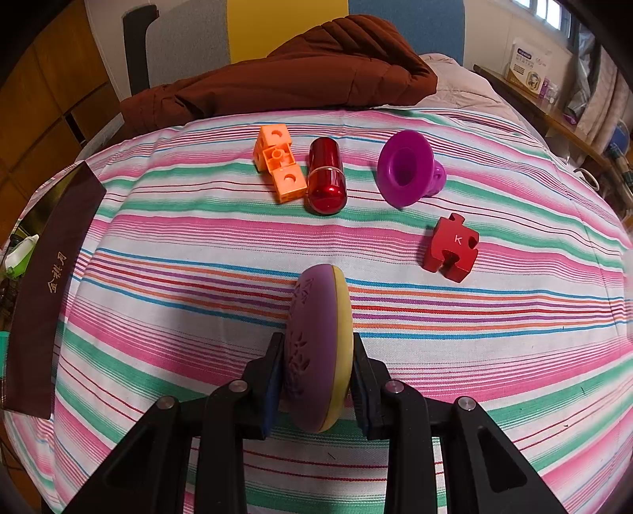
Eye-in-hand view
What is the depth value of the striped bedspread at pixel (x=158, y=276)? Around 143 mm.
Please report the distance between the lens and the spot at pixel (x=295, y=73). Around 203 mm.
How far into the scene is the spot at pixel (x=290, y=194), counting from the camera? Around 158 mm.
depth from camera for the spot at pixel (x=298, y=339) Around 96 mm.
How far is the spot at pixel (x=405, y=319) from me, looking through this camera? Around 127 mm.
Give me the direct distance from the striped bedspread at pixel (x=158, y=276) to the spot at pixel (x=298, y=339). Around 114 mm.
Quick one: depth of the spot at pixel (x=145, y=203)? Around 179 mm.
